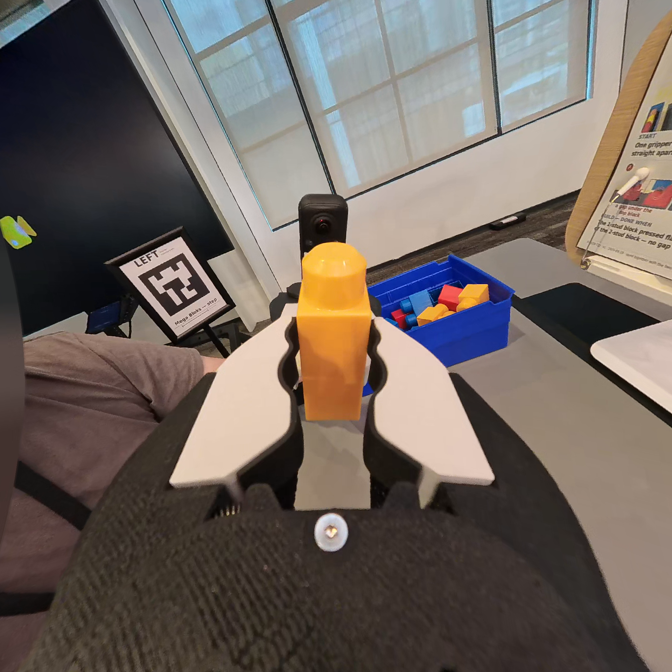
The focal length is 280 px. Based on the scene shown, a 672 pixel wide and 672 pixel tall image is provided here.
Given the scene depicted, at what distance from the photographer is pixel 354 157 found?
8.494 feet

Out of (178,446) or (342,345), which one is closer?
(178,446)

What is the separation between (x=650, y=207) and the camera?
26.7cm

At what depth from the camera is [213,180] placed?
238.7 cm

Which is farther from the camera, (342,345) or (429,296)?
(429,296)

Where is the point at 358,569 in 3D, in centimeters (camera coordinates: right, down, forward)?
(0.4, 3.8, 4.6)

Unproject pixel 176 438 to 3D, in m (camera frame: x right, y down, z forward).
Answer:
(-0.040, 0.026, 0.072)

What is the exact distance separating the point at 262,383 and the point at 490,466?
6.6 cm

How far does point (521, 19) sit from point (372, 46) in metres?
1.14

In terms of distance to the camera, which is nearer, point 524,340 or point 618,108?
point 618,108

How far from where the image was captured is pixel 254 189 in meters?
2.69

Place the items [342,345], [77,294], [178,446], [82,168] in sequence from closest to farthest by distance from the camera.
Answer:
[178,446]
[342,345]
[82,168]
[77,294]

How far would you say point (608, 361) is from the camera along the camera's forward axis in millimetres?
361

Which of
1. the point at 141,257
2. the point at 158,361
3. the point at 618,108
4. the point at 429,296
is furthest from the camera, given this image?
the point at 141,257

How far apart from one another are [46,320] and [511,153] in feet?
12.07

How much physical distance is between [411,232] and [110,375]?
290.4 cm

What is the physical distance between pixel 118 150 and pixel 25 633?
159.2cm

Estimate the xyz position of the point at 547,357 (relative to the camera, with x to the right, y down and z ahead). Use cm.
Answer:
(30.4, 3.1, 40.6)

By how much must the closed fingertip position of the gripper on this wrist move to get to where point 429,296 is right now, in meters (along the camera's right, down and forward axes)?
(0.184, -0.070, 0.403)

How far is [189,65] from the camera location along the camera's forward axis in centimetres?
220.0

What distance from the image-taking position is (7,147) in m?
1.20

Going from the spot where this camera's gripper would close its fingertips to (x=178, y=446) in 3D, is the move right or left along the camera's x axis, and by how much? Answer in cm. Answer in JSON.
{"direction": "left", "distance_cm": 3.7}

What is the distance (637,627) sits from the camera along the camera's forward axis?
7.73 inches

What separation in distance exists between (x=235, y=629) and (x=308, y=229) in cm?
26.2

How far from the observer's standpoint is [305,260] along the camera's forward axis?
0.12 meters

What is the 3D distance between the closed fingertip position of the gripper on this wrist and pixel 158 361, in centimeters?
37.3

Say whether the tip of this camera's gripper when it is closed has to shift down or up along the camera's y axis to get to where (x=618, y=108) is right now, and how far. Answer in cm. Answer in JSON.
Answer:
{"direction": "up", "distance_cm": 23.4}
